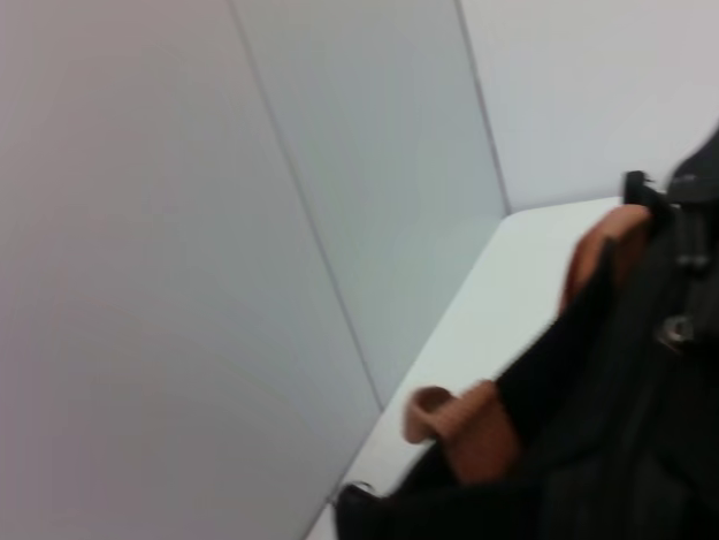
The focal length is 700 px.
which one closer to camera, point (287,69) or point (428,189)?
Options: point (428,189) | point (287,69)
point (287,69)
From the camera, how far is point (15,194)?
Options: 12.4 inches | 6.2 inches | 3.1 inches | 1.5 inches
12.4 inches
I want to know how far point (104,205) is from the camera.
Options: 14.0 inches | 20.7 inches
14.0 inches
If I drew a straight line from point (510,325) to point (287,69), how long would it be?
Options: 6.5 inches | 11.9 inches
11.9 inches
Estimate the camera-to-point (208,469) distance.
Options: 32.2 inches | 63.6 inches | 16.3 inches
16.3 inches
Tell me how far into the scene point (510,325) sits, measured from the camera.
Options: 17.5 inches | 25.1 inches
25.1 inches
